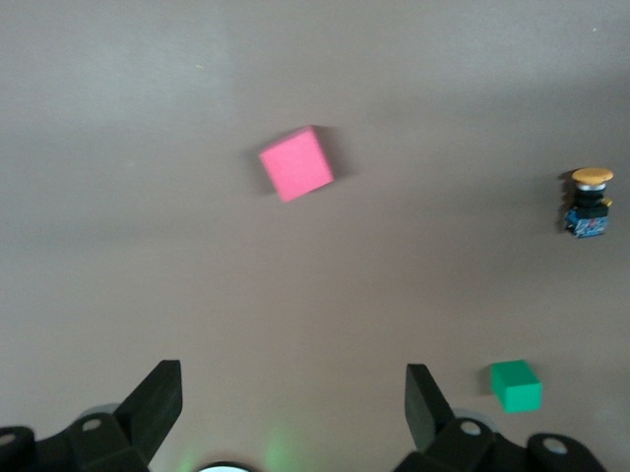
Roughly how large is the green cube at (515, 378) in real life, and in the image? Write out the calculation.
Real size ≈ 7.0 cm
Opposite edges: (513, 360), (519, 411)
Size in pixels = √((519 - 513)² + (411 - 360)²) = 51 px
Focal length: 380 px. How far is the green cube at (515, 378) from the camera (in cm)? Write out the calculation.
Depth = focal length × real size / size in pixels = 380 × 7.0 / 51 = 52.2 cm
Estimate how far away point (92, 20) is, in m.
0.41
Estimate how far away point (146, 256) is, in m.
0.51
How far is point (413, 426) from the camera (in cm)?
13.4
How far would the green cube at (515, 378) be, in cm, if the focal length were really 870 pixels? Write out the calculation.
Depth = focal length × real size / size in pixels = 870 × 7.0 / 51 = 119.4 cm
